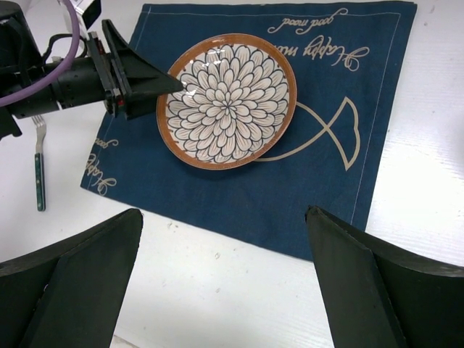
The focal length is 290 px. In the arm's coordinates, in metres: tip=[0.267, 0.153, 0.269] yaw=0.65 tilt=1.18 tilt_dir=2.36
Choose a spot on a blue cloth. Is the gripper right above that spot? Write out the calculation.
Blue cloth: pixel (346, 59)
Spot straight below the gripper: (291, 239)
Gap right in the image ≈ 0.094 m
Gap up in the image ≈ 0.239 m
Image right, in the arm's axes = (cos(yaw), sin(yaw)) = (cos(0.65), sin(0.65)) = (0.796, 0.605)
Image up, in the arm's axes = (-sin(yaw), cos(yaw)) = (-0.605, 0.796)
Move = gap right · image right + gap up · image up = 0.094 · (0.796, 0.605) + 0.239 · (-0.605, 0.796) = (-0.070, 0.247) m
Target = tip + move = (0.267, 0.153) + (-0.070, 0.247) = (0.197, 0.400) m
Distance to move = √((-0.070)² + 0.247²) = 0.257 m
Lined up (within 0.02 m)? 0.257 ≥ 0.02, so no
